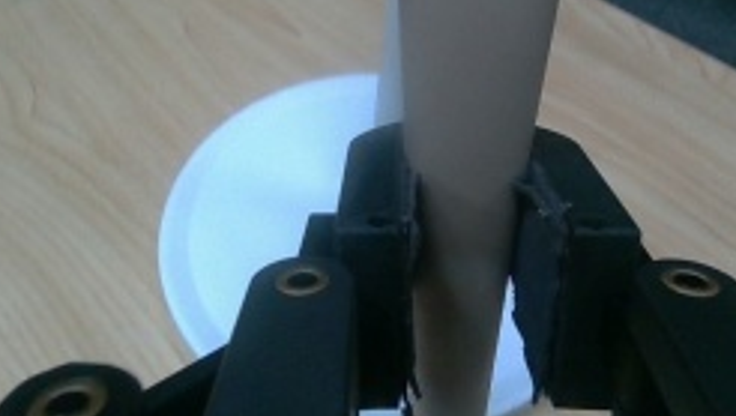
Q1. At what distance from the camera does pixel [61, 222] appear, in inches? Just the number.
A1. 12.6

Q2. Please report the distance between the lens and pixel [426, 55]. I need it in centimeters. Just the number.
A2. 7.4

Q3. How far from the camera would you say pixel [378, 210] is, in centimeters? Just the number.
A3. 8.0

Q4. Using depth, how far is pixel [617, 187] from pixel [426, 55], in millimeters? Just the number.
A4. 298

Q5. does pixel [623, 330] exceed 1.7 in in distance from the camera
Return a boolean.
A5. true

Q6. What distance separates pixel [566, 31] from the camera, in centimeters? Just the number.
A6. 43.0

